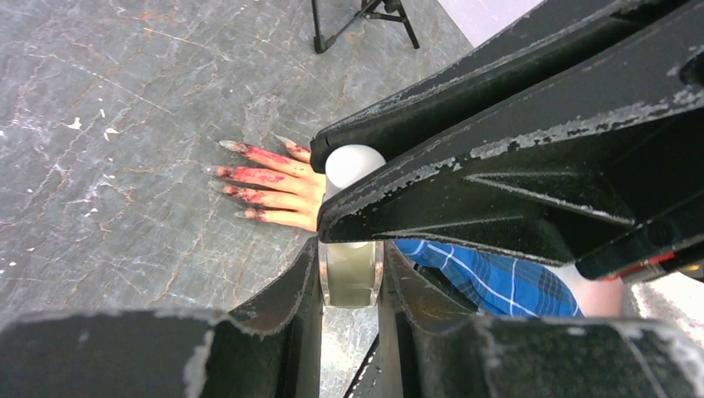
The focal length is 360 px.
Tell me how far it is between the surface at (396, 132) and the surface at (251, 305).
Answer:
about 5.3cm
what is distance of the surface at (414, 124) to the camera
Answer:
about 8.7cm
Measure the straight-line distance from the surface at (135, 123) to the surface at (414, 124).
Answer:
about 32.5cm
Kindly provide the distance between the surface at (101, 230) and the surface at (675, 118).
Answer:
about 35.2cm
